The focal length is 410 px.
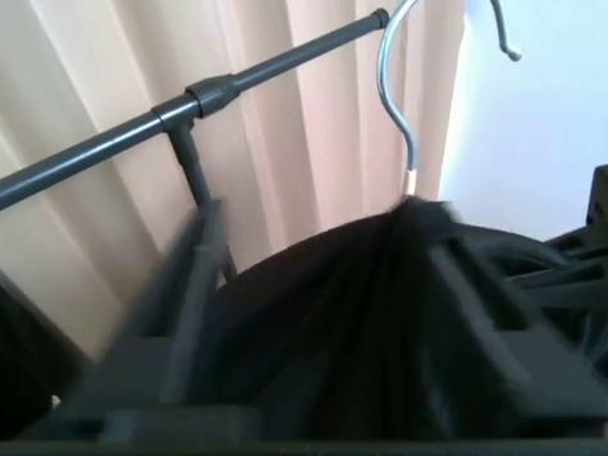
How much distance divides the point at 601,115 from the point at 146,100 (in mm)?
1105

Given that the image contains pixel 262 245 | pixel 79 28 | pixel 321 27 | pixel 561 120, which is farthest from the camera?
pixel 561 120

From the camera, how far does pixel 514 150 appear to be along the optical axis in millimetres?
1313

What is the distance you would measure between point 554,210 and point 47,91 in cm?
138.5

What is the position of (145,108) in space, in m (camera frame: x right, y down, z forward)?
(-0.242, -0.182, 0.609)

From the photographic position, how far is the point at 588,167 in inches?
45.57

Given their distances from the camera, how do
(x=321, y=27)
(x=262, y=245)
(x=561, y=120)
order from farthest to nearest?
(x=561, y=120)
(x=262, y=245)
(x=321, y=27)

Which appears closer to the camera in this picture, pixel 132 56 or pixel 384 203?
pixel 132 56

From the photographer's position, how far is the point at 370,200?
41.00 inches

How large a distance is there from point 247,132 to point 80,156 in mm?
422

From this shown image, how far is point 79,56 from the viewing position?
523 millimetres

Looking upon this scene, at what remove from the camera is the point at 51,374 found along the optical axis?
20.36 inches

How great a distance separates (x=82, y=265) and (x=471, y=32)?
102.8 cm

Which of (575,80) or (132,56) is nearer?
(132,56)

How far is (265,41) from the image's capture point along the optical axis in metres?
0.667

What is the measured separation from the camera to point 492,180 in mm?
1435

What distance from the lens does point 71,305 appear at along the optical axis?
67.9cm

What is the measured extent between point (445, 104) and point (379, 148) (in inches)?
9.00

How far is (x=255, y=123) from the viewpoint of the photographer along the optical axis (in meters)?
0.741

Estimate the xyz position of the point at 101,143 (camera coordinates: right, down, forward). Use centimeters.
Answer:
(-18.0, -7.5, 35.4)

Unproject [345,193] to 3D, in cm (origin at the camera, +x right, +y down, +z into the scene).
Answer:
(9.5, -8.2, 97.1)

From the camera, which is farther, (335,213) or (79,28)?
(335,213)

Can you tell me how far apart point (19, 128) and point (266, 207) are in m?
0.457
